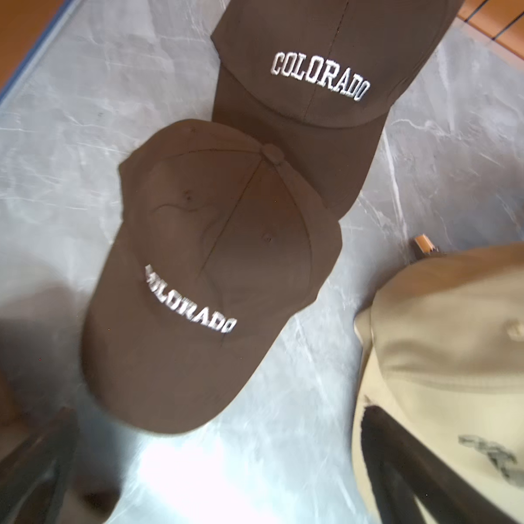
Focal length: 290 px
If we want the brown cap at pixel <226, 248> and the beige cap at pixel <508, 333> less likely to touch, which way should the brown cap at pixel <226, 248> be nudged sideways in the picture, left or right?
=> left
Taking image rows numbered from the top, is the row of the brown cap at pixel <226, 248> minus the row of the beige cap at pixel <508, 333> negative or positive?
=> negative
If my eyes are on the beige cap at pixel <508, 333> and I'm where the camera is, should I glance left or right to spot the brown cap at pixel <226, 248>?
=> left
